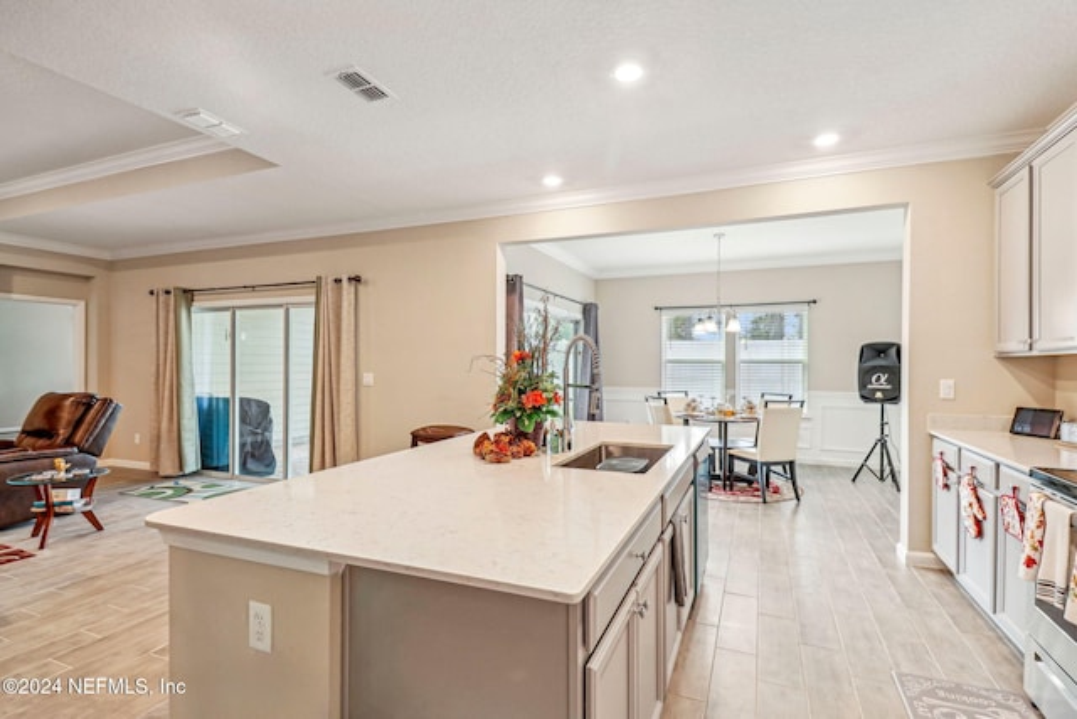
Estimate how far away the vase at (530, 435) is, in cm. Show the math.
Endpoints: (506, 422), (543, 440)
Real size ~ 19.7 cm
Apparent size = sqrt((543 - 506)**2 + (440 - 422)**2) = 41 px
Focal length ~ 520 px
Depth = focal length * real size / apparent size = 520 * 19.7 / 41 = 249.9 cm
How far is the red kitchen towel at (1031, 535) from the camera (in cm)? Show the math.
Endpoints: (1039, 492), (1027, 580)
Real size ~ 32.9 cm
Apparent size = sqrt((1039 - 1027)**2 + (580 - 492)**2) = 89 px
Depth = focal length * real size / apparent size = 520 * 32.9 / 89 = 192.2 cm
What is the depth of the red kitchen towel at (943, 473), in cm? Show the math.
Endpoints: (941, 452), (944, 490)
Real size ~ 22.7 cm
Apparent size = sqrt((944 - 941)**2 + (490 - 452)**2) = 38 px
Depth = focal length * real size / apparent size = 520 * 22.7 / 38 = 310.6 cm
